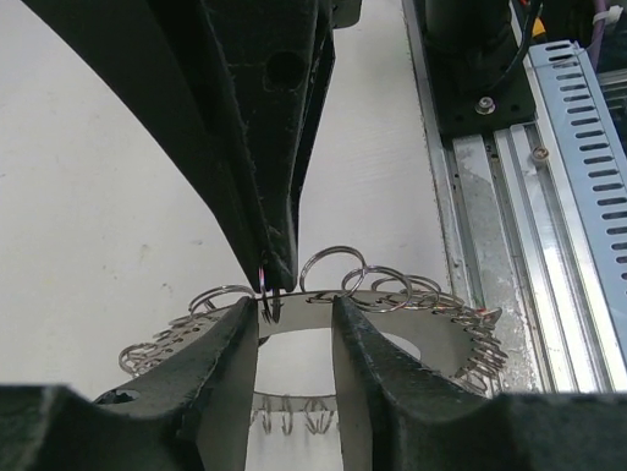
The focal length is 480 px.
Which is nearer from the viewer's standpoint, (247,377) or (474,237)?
(247,377)

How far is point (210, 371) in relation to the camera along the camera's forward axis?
86 mm

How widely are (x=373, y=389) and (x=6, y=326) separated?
41.7 centimetres

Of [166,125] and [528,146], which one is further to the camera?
[528,146]

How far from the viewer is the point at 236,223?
0.126 metres

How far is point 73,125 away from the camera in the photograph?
18.77 inches

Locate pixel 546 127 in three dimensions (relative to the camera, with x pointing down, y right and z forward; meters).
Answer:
(-0.079, 0.171, 0.358)

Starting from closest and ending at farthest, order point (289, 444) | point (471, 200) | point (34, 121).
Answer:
1. point (289, 444)
2. point (471, 200)
3. point (34, 121)

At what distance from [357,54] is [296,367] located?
10.82 inches

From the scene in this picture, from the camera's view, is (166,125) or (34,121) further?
(34,121)

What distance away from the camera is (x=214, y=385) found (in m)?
0.081

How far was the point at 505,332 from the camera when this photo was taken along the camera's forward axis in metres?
0.305

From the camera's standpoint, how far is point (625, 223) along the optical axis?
0.317 meters

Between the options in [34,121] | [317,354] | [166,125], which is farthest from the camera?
[34,121]

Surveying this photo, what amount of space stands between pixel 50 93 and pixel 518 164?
1.542 feet

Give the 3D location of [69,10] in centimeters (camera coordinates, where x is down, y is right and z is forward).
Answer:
(-3.7, -4.0, 7.8)

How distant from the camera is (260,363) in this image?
328mm

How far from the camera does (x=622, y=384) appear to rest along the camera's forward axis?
0.278m

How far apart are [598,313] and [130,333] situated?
1.063ft

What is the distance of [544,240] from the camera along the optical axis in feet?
1.064

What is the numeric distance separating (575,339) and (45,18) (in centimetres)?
31.3

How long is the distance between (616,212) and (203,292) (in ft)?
0.960

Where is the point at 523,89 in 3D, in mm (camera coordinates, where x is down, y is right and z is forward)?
(-109, 158, 368)
